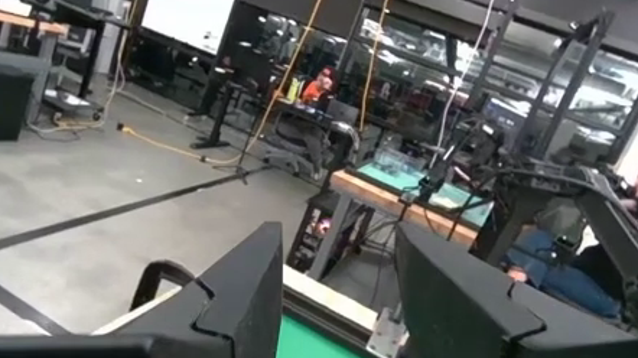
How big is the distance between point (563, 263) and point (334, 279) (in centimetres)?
112.8

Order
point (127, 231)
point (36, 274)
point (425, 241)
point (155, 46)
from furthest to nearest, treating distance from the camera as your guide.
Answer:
point (155, 46) → point (127, 231) → point (36, 274) → point (425, 241)

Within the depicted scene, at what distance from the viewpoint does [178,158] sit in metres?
4.08

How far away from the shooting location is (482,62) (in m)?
4.98

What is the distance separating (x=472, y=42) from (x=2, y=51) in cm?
433.8

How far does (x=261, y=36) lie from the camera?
517.1cm

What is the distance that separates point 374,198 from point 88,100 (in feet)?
11.26

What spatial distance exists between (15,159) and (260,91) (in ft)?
6.73

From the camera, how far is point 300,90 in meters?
4.38

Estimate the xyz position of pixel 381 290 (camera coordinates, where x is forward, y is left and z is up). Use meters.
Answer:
(2.680, -0.349, -0.628)

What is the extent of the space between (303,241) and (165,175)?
1399 mm

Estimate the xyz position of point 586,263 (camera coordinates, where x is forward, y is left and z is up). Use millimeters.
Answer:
(2246, -1246, -392)

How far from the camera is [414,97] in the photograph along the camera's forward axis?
16.408 ft

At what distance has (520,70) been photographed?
4.98 m

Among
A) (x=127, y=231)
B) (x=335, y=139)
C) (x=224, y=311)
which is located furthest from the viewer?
(x=335, y=139)

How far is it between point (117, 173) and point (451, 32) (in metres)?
3.69

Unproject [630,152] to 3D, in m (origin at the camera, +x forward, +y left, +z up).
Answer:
(4.925, -3.193, 0.279)

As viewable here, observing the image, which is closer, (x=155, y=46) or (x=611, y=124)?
(x=611, y=124)

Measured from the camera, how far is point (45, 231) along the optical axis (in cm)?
226.2

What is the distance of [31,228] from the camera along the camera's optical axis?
222.3 centimetres

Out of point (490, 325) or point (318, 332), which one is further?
point (318, 332)

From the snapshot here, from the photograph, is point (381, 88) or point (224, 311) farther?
point (381, 88)

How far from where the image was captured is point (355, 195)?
2.11 meters
